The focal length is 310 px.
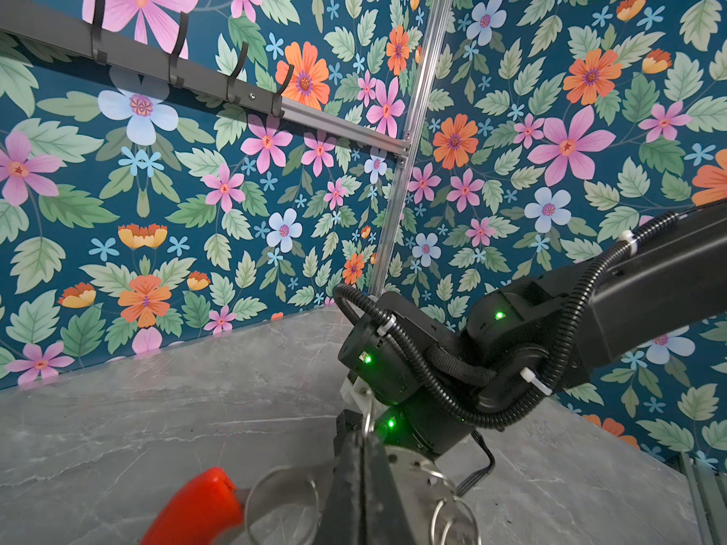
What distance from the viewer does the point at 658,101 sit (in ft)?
1.730

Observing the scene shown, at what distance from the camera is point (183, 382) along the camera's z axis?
1.479ft

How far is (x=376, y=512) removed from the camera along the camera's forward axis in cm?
6.4

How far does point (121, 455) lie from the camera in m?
0.337

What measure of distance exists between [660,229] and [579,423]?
0.521m

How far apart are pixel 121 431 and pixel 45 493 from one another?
0.254 ft

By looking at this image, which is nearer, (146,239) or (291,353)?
(146,239)

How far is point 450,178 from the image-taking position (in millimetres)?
783

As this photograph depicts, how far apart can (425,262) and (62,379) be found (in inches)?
29.40

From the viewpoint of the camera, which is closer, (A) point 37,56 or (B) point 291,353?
(A) point 37,56

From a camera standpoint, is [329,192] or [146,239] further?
[329,192]

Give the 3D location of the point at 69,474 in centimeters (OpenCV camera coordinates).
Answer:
(-30.0, 19.3, 30.9)

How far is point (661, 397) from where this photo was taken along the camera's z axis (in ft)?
1.855

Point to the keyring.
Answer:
(280, 488)

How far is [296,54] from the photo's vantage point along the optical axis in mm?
541

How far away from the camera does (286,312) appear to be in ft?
2.370

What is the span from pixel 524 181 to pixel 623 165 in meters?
0.168

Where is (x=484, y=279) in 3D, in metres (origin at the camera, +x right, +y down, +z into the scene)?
(0.298, 0.018, 0.755)
